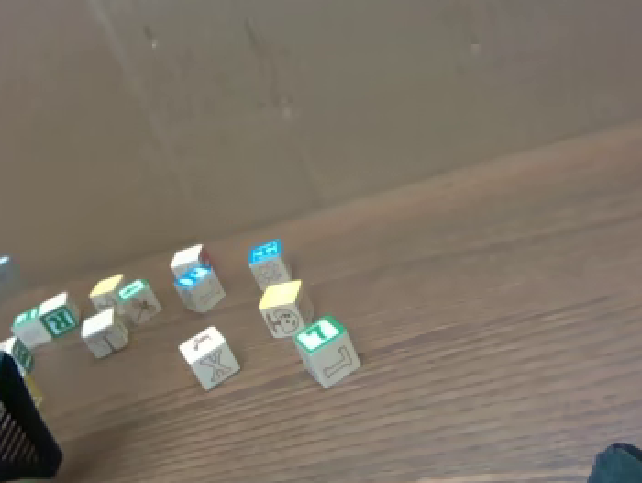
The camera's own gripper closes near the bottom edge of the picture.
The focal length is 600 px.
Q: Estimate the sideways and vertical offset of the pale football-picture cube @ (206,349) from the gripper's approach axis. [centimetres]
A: left: 7.6; down: 17.1
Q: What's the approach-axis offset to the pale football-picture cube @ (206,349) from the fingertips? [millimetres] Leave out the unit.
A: 293
